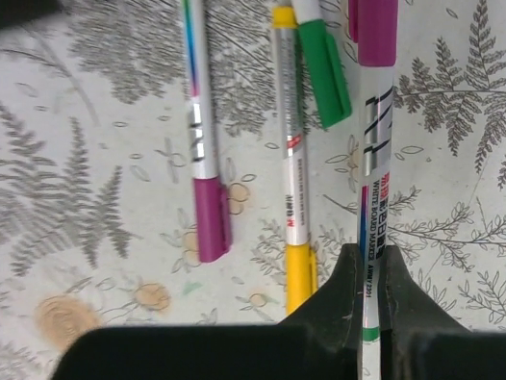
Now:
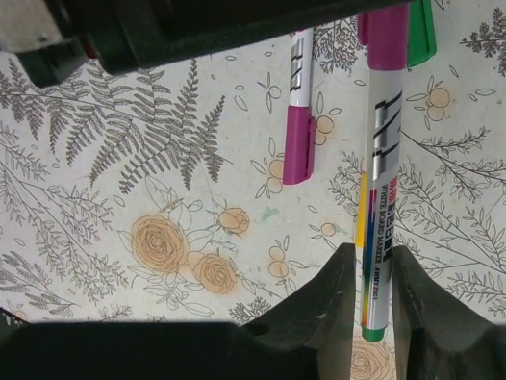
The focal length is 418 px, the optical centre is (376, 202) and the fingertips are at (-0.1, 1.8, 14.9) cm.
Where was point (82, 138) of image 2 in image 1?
out of view
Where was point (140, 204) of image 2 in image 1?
[41, 286]
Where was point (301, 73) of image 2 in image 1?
[203, 142]
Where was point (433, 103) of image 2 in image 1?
[356, 164]
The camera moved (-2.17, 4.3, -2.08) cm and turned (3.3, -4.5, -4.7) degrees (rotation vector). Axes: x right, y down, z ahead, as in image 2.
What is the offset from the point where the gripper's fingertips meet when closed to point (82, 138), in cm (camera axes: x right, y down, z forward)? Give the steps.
Match in image 1: out of view, so can't triangulate
Depth by eye: about 24.8 cm
Right of the camera: about -17.7 cm
Down from the camera: about -3.9 cm
Offset = (right, down, depth) - fingertips = (-17.7, -3.9, 24.8) - (-0.1, 1.8, 14.9) = (-17.6, -5.7, 9.9) cm
Would closing now pinch that exact spot? no
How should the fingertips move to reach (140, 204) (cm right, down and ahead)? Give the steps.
Match in image 1: (41, 286)
Lens distortion: small
With the camera's turn undone = (41, 286) rotated by (-3.3, 4.5, 4.7) degrees = (82, 280)
Disparity in y = 280 - 204 = 76 px
Pixels from centre = 280 - 202 = 78 px
Depth = (focal length * move down - pixels from centre * move ahead) / disparity = (418 * 4.3 - 78 * (-2.08)) / 76 = (1797.4 - (-162.24)) / 76 = 1959.64 / 76 = 25.8 cm
Right of the camera = (x - centre x) * depth / focal length = (140 - 376) * 25.8 / 418 = -14.6 cm
Down from the camera = (y - centre y) * depth / focal length = (204 - 202) * 25.8 / 418 = 0.1 cm
Offset = (right, down, depth) - fingertips = (-14.6, 0.1, 25.8) - (-0.1, 1.8, 14.9) = (-14.5, -1.7, 10.9) cm
Would closing now pinch that exact spot? no
